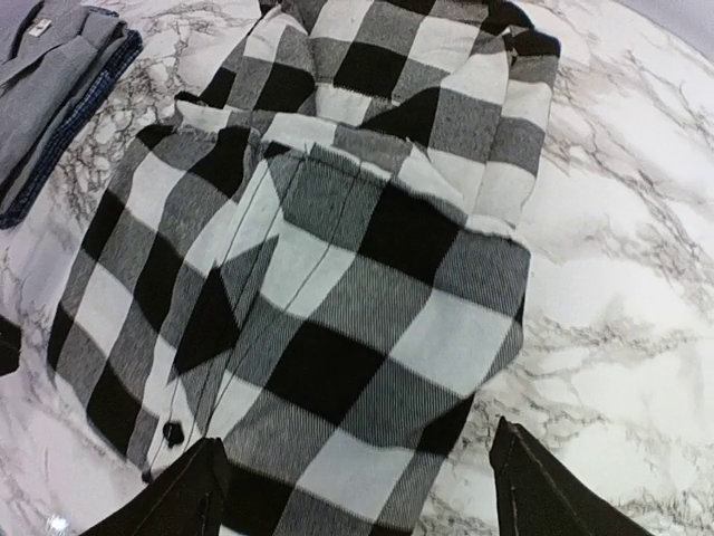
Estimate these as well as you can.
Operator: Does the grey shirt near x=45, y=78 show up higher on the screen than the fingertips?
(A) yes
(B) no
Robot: A
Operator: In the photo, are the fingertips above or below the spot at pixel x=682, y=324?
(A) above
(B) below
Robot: B
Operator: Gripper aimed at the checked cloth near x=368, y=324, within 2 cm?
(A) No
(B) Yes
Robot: B
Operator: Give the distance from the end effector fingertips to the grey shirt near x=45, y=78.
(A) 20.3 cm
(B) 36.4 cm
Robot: B
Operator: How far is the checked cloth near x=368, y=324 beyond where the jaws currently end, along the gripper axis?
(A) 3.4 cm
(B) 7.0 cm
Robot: B
